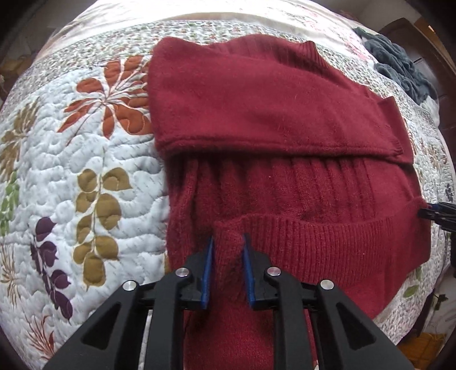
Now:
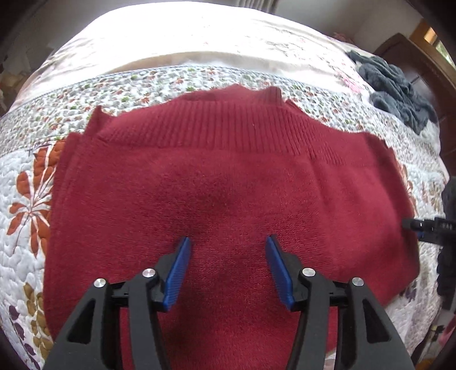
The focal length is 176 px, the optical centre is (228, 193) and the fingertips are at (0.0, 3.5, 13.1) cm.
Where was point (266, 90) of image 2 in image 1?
[305, 43]
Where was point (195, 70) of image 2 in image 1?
[244, 25]
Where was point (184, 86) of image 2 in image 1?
[243, 33]
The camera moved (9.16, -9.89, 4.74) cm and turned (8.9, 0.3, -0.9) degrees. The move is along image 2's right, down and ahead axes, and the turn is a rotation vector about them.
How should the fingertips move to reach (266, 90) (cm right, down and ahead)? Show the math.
Match in image 1: (305, 43)
Lens distortion: too large to triangulate
Estimated depth ≈ 18.7 cm
Right of the camera ≈ 4.7 cm
Down from the camera ≈ -12.8 cm
From the fingertips = (right, down, depth) − fingertips = (4.7, -12.8, 18.7) − (0.0, 3.5, 13.1) = (4.7, -16.3, 5.6) cm
Would closing now pinch that exact spot? no
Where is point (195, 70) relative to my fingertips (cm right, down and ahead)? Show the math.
Match in image 1: (244, 25)
Lens distortion: too large to triangulate
Estimated depth ≈ 23.5 cm
Right of the camera ≈ -5.5 cm
Down from the camera ≈ -20.4 cm
From the fingertips = (right, down, depth) − fingertips = (-5.5, -20.4, 23.5) − (0.0, 3.5, 13.1) = (-5.5, -23.9, 10.4) cm
Would closing now pinch that exact spot? no
